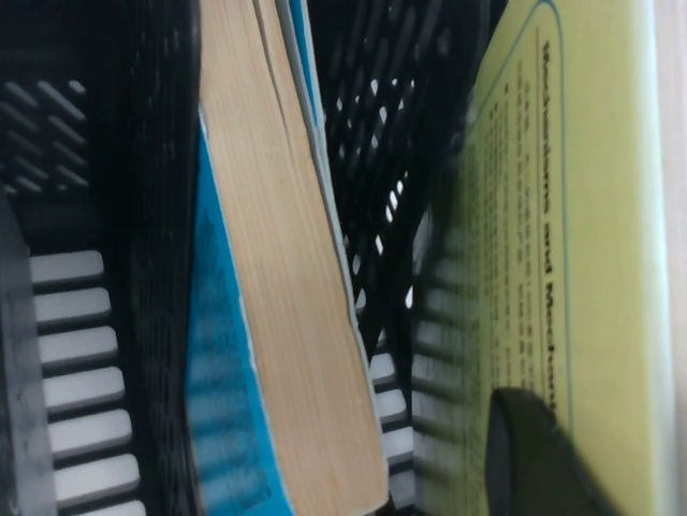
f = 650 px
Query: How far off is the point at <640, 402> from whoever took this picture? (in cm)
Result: About 7.6 cm.
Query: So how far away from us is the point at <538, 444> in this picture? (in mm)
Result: About 89 mm.
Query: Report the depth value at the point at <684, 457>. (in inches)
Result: About 2.9 in.
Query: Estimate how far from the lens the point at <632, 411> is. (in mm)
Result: About 78 mm.
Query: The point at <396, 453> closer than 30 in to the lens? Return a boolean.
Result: True
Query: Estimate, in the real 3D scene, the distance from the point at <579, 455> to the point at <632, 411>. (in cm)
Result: About 1.3 cm.
